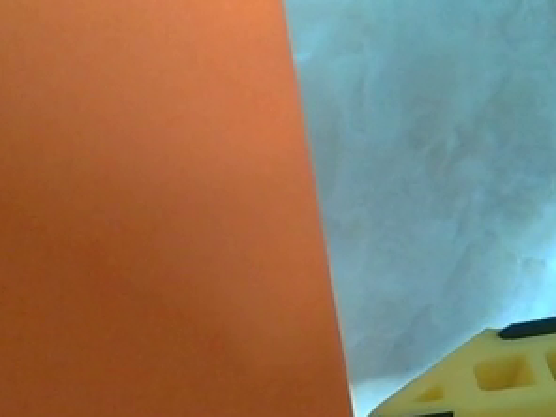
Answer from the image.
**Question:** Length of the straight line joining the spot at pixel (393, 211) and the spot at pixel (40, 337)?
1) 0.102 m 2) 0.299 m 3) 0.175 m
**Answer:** 1) 0.102 m

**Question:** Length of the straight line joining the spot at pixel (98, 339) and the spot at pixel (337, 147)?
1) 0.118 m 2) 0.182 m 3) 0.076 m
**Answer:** 3) 0.076 m

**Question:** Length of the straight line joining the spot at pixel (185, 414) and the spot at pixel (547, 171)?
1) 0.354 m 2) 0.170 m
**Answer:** 2) 0.170 m

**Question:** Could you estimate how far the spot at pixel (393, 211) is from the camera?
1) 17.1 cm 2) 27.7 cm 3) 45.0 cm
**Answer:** 1) 17.1 cm

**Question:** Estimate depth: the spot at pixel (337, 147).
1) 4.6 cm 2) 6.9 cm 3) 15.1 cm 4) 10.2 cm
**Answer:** 3) 15.1 cm

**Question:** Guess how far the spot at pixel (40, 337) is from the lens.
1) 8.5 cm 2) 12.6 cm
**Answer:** 1) 8.5 cm

